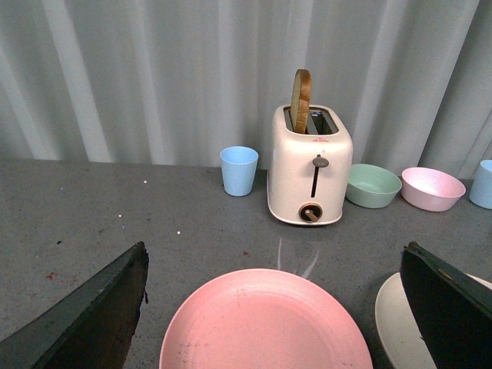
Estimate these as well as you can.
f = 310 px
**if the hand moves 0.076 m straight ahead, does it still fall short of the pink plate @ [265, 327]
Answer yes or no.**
Yes

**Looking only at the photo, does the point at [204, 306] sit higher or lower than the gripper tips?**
Lower

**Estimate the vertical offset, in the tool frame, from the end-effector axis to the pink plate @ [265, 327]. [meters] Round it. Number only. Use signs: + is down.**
0.28

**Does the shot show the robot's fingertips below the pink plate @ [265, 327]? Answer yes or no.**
No

